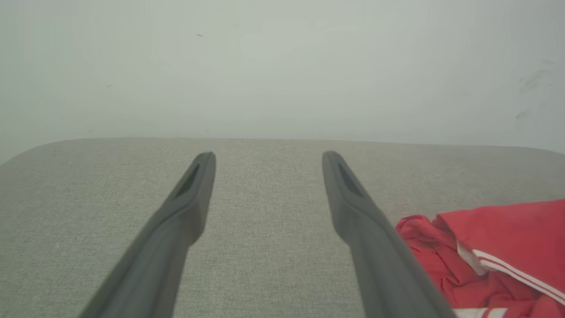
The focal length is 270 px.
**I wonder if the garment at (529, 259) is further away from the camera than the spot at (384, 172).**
no

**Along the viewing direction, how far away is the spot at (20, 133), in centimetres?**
The spot at (20, 133) sits about 62.2 centimetres away.

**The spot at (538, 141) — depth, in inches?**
Approximately 30.9 inches.

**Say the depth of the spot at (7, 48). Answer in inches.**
20.6 inches, roughly.

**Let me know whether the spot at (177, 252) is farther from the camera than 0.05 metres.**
yes

